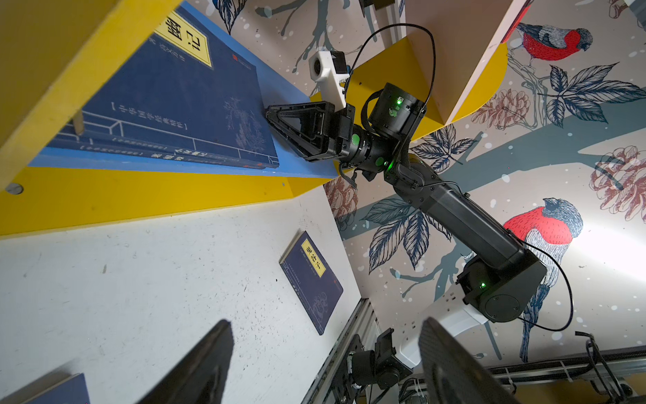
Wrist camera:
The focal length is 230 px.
> What's the z-distance of pixel (164, 207) from the camera? Roughly is fine. Say it as you would aloud.
thirty centimetres
> Please tell me the depth of pixel (588, 50) as seen from the camera. Roughly is fine. Say it as you would aloud.
sixty centimetres
> Which is closest to the camera between pixel (163, 76) and pixel (286, 27)?
pixel (163, 76)
> Camera-to-pixel (141, 111) range? Roughly is fine. Say it as you would aloud.
fifteen centimetres
> Checking: how far is pixel (539, 353) from my camera right now? Roughly is fine. Say it as you would aloud.
sixty-nine centimetres
> distance pixel (164, 207) and pixel (163, 76)
Roughly is fine. Say it as you would aloud.
eighteen centimetres
